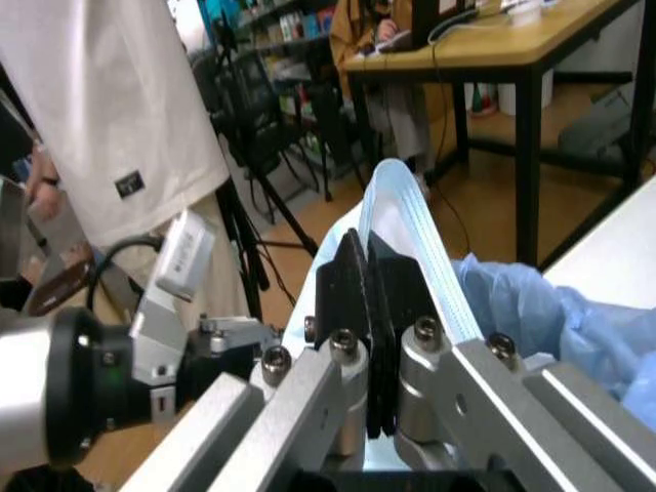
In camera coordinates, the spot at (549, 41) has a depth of 89.2 centimetres.
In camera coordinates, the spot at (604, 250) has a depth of 32.6 centimetres.
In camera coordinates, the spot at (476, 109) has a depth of 268.4 centimetres.
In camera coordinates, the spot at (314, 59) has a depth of 192.5 centimetres.
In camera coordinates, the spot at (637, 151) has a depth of 135.1 centimetres.
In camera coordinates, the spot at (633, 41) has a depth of 194.1 centimetres.
